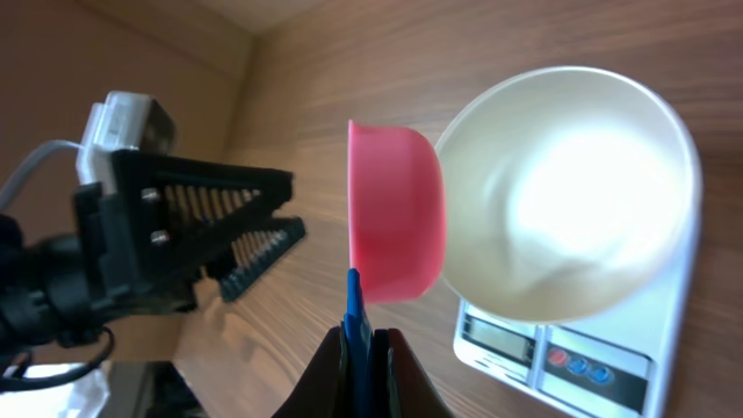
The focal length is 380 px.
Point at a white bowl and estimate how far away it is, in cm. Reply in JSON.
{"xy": [565, 150], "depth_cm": 28.5}
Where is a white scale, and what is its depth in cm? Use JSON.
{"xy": [592, 365], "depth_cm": 26.7}
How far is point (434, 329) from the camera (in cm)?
38.8
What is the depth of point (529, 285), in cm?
28.4
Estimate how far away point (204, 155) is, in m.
0.842
